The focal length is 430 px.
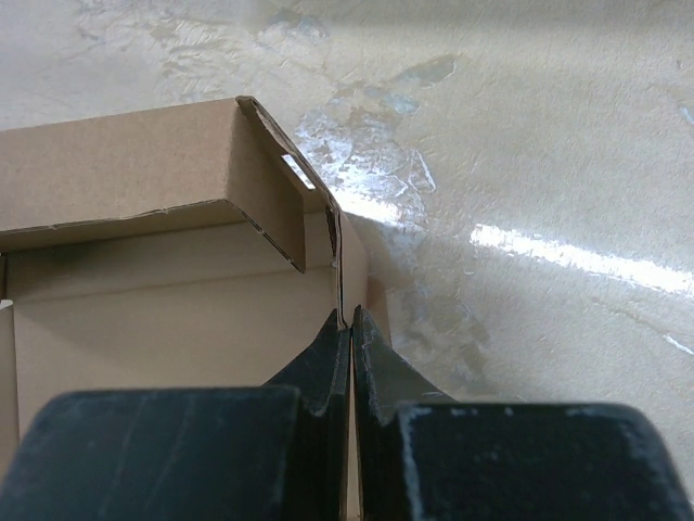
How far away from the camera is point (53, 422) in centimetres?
3.2

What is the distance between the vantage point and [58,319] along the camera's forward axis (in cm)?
24.7

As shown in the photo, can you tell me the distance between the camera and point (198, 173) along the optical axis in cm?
9.4

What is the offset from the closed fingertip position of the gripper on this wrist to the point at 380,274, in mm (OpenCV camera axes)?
(14, -14, 72)

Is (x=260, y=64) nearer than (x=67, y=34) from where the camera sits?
Yes

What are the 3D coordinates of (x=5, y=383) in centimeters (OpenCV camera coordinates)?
(-20.1, 6.7, 24.3)

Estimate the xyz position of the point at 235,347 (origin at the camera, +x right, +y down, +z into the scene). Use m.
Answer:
(-0.067, 0.045, 0.237)

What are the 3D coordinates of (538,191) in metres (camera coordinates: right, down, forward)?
(0.086, -0.036, 0.200)

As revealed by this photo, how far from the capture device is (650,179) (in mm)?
186

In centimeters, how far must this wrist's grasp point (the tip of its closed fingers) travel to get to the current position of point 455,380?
8.5

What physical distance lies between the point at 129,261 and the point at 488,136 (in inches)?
8.30

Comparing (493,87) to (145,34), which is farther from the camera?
(145,34)

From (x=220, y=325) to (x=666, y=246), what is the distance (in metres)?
0.22

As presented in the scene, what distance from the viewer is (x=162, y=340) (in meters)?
0.24

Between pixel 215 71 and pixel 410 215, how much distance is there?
153 mm

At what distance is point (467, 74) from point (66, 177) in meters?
0.18

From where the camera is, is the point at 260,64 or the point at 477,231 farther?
the point at 260,64

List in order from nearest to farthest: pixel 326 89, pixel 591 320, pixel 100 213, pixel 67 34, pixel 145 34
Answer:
pixel 100 213
pixel 591 320
pixel 326 89
pixel 145 34
pixel 67 34

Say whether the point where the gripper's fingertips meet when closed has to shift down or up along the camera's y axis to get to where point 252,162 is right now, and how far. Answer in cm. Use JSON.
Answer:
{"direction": "up", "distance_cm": 4.5}

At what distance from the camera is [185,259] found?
0.805ft

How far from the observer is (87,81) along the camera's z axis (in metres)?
0.29

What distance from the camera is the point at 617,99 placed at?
191 mm

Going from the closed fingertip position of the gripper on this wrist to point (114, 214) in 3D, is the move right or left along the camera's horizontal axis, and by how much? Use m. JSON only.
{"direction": "left", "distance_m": 0.052}

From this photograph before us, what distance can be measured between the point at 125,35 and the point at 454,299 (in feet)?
0.91

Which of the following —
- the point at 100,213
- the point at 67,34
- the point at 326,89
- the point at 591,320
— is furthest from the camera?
the point at 67,34

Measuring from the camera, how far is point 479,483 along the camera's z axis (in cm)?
3.0

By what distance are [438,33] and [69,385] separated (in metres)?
0.28
